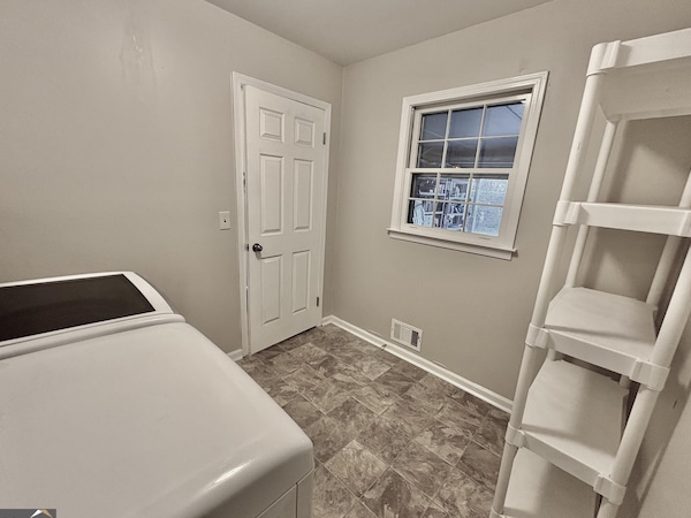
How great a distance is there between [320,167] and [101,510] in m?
2.35

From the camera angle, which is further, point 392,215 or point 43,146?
point 392,215

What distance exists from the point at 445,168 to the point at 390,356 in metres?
1.54

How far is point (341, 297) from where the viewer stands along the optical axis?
9.27 ft

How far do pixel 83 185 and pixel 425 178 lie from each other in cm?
209

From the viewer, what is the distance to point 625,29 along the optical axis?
1310mm

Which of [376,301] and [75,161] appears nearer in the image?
[75,161]

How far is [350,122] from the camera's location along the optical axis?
2.45 m

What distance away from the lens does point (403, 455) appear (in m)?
1.50

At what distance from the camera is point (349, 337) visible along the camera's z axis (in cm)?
267

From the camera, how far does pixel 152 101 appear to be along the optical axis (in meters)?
1.54

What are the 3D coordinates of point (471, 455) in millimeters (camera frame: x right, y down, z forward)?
(675, 1054, 1524)

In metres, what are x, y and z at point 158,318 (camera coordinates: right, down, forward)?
(-0.60, 0.19, 0.89)

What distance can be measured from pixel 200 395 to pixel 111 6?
1877 mm

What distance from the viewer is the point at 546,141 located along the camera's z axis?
157 cm

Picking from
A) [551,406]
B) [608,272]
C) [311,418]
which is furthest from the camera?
[311,418]

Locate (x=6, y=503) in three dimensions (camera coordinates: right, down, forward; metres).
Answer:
(-0.46, 0.33, 0.38)

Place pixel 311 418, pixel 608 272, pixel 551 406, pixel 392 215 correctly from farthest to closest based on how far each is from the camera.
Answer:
pixel 392 215 → pixel 311 418 → pixel 608 272 → pixel 551 406

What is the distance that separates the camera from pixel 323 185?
2.49 m

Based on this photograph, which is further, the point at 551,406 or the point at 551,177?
the point at 551,177

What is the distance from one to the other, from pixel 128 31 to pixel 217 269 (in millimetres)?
1372

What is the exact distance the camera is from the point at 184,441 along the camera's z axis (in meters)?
0.49

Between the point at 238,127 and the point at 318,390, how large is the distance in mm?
1861
